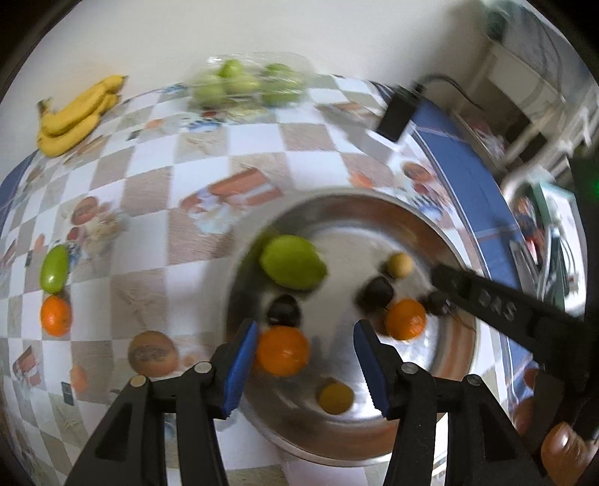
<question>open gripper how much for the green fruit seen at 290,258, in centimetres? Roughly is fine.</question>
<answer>5 centimetres</answer>
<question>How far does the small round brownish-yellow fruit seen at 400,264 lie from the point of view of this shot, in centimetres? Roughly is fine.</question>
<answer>20 centimetres</answer>
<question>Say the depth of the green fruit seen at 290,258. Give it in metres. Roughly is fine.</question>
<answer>0.17 metres</answer>
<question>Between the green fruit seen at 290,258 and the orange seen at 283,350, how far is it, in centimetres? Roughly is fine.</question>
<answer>6 centimetres</answer>
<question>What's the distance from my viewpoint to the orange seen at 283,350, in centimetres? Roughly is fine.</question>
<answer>15 centimetres</answer>
